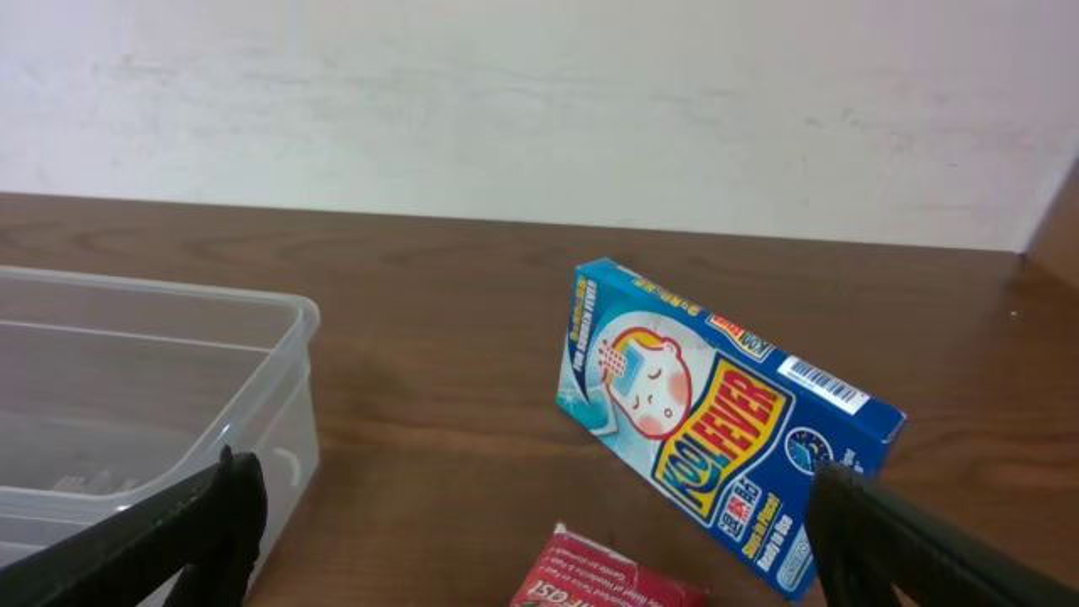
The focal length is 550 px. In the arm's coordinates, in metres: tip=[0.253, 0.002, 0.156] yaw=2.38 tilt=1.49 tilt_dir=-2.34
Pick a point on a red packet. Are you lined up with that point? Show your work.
Red packet: at (611, 580)
Going straight down, the gripper lands: below the picture
Gap right in the picture ~ 0.031 m
Gap up in the picture ~ 0.069 m
Picture right, in the arm's axes = (cos(yaw), sin(yaw)) = (cos(2.38), sin(2.38)) = (-0.724, 0.690)
Picture up, in the arm's axes = (-sin(yaw), cos(yaw)) = (-0.690, -0.724)
Move = gap right * picture right + gap up * picture up = 0.031 * (-0.724, 0.690) + 0.069 * (-0.690, -0.724) = (-0.070, -0.029) m
Goal = tip + move = (0.253, 0.002) + (-0.070, -0.029) = (0.183, -0.027) m
Distance to move = sqrt((-0.070)**2 + (-0.029)**2) = 0.076 m
Lined up (within 0.02 m)? 0.076 >= 0.02, so no
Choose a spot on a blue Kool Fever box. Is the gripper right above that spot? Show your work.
Blue Kool Fever box: at (725, 420)
Going straight down, the gripper lands: below the picture
Gap right in the picture ~ 0.092 m
Gap up in the picture ~ 0.134 m
Picture right, in the arm's axes = (cos(yaw), sin(yaw)) = (cos(2.38), sin(2.38)) = (-0.724, 0.690)
Picture up, in the arm's axes = (-sin(yaw), cos(yaw)) = (-0.690, -0.724)
Move = gap right * picture right + gap up * picture up = 0.092 * (-0.724, 0.690) + 0.134 * (-0.690, -0.724) = (-0.159, -0.034) m
Goal = tip + move = (0.253, 0.002) + (-0.159, -0.034) = (0.094, -0.032) m
Distance to move = sqrt((-0.159)**2 + (-0.034)**2) = 0.163 m
Lined up (within 0.02 m)? 0.163 >= 0.02, so no
